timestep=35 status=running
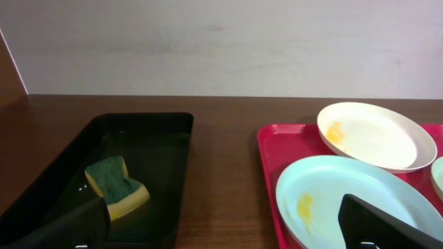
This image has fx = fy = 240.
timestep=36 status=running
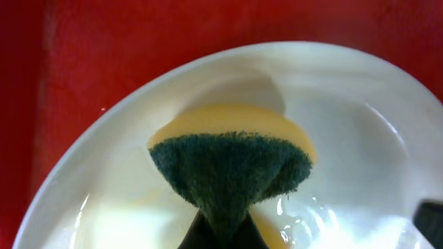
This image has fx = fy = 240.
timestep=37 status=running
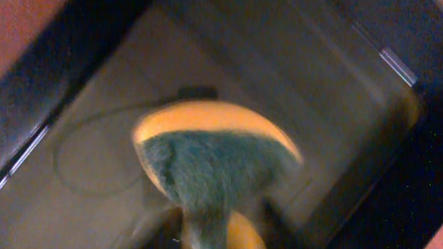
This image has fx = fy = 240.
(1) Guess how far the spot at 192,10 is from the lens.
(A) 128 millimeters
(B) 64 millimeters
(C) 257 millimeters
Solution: (A) 128 millimeters
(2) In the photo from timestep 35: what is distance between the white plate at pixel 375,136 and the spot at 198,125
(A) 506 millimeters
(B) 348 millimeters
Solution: (B) 348 millimeters
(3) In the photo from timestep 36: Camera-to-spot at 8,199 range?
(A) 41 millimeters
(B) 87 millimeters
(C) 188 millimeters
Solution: (B) 87 millimeters
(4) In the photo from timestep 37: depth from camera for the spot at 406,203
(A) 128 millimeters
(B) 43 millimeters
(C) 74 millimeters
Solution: (A) 128 millimeters
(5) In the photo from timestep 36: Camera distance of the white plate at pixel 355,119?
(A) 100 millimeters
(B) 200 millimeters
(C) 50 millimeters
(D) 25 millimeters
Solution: (A) 100 millimeters
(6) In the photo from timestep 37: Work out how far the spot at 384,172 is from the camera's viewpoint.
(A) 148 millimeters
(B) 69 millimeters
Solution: (A) 148 millimeters
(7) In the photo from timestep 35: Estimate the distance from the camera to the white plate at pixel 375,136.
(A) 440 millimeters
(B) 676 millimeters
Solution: (A) 440 millimeters
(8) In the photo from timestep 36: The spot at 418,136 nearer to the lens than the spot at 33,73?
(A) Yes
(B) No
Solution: (B) No
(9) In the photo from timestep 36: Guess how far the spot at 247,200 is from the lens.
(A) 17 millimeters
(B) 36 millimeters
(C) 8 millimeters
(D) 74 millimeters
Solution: (D) 74 millimeters
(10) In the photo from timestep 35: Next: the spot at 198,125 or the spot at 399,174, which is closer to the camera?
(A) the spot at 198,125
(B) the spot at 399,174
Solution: (B) the spot at 399,174
